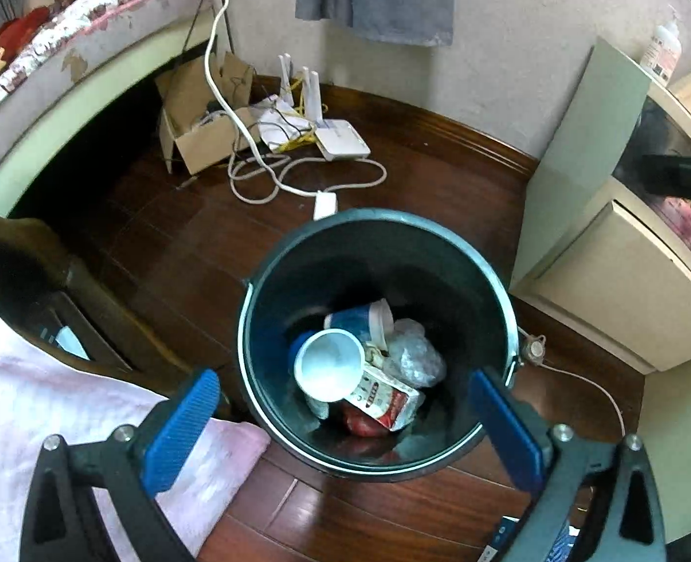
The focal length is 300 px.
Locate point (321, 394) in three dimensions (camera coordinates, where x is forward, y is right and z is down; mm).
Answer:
(337, -28, 134)

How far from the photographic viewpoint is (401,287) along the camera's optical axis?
1.247 feet

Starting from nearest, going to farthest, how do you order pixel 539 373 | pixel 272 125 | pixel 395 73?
1. pixel 539 373
2. pixel 395 73
3. pixel 272 125

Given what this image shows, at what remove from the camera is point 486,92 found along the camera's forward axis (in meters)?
0.539

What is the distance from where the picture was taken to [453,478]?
0.378 metres

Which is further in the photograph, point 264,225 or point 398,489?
point 264,225

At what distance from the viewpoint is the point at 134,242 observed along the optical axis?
0.569m

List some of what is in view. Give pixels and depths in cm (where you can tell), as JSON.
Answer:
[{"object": "pink cloth", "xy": [32, 390]}, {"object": "white paper cup", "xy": [330, 366], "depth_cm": 35.3}, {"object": "blue-and-white cup", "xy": [359, 320], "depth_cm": 39.4}, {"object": "red-and-white carton", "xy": [388, 397], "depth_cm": 34.4}, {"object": "dark round trash bin", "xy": [262, 303], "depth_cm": 26.6}]

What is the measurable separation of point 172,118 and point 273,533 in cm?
102.5

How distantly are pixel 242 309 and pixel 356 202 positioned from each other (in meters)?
0.432

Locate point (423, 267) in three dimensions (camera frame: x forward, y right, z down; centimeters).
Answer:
(32.6, 8.7, -1.6)

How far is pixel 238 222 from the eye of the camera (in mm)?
590

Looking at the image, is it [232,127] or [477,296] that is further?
[232,127]

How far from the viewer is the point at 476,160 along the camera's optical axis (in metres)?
0.683

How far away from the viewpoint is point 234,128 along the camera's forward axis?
62.4cm

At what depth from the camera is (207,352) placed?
0.465m

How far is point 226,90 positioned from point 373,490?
1.016 m

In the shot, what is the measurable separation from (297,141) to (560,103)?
62.3cm
